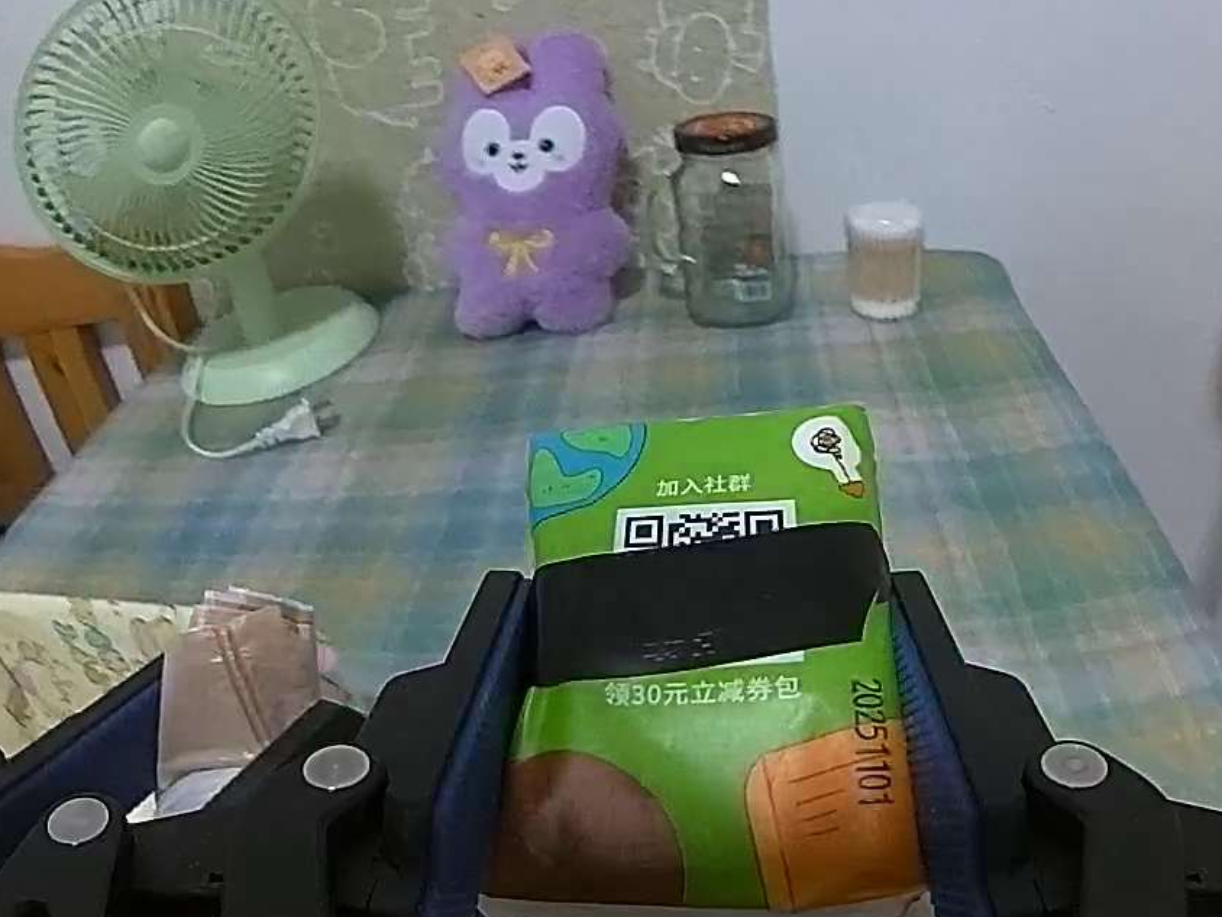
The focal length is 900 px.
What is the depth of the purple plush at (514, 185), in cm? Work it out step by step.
Actual size: about 12.2 cm
Edge pixels: (451, 191), (614, 178)
Apparent size = sqrt((614 - 451)^2 + (191 - 178)^2) = 164 px
Distance from the camera = focal length * actual size / apparent size = 900 * 12.2 / 164 = 67.0 cm
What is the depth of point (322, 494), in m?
0.500
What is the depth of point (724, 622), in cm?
10.6
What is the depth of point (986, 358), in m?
0.573
